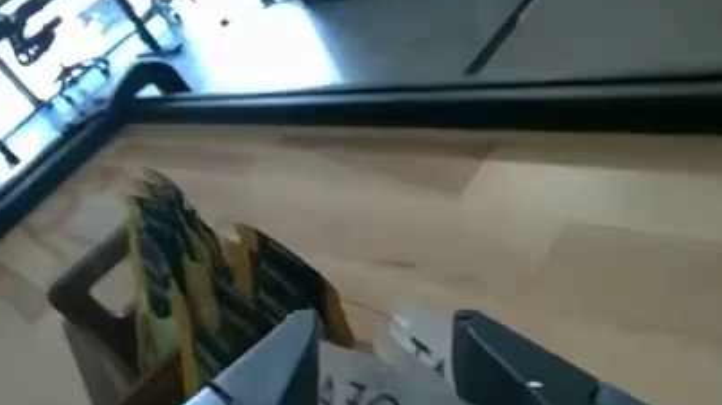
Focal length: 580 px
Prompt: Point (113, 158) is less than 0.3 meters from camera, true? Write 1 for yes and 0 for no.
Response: 0

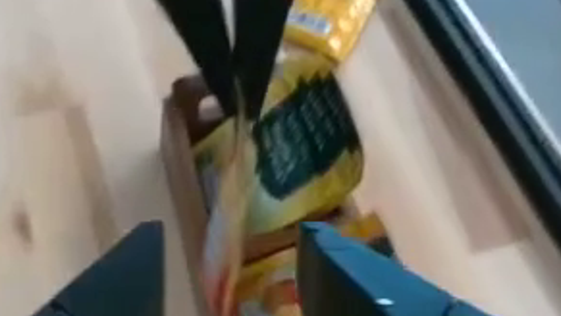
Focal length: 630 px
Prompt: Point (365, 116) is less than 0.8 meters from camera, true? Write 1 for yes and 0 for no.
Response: 1

